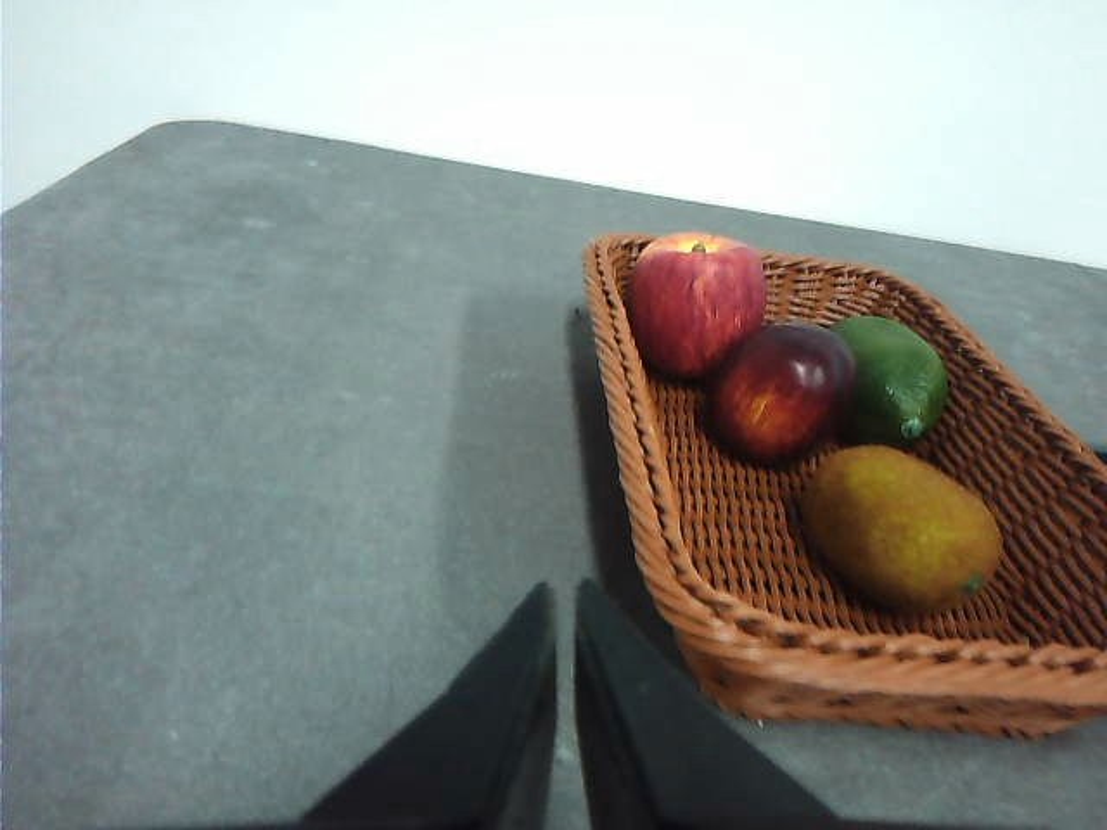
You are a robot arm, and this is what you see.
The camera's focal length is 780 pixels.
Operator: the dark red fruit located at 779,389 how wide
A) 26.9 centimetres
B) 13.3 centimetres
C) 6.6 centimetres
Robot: C) 6.6 centimetres
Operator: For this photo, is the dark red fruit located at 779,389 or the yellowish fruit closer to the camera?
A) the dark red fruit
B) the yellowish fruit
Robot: B) the yellowish fruit
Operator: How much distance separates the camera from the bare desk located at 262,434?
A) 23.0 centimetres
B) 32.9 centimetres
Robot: B) 32.9 centimetres
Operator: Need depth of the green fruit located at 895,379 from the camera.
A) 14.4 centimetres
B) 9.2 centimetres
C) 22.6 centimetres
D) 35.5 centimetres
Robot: D) 35.5 centimetres
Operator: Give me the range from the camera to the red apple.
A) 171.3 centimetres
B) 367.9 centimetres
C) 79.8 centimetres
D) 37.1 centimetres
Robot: D) 37.1 centimetres
